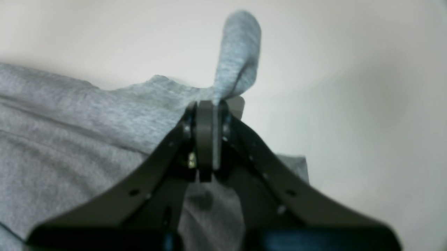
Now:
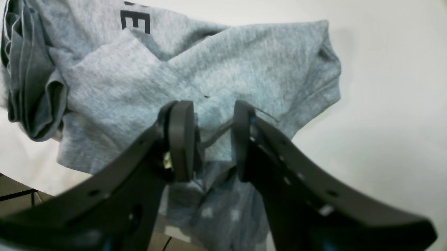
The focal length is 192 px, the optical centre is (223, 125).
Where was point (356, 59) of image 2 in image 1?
out of view
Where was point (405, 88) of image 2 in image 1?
out of view
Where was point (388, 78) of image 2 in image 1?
out of view
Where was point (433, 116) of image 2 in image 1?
out of view
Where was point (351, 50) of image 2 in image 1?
out of view
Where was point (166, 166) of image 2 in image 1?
on the gripper
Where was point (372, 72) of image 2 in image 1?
out of view
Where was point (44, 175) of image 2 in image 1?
out of view
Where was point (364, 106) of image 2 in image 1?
out of view
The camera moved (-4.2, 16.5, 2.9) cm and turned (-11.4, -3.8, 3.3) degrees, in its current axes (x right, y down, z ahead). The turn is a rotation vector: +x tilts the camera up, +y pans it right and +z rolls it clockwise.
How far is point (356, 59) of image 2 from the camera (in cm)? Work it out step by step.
Match in image 1: out of view, so can't triangulate
Depth ~ 16.8 cm
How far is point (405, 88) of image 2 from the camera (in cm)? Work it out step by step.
Match in image 1: out of view, so can't triangulate
Depth ~ 16.5 cm
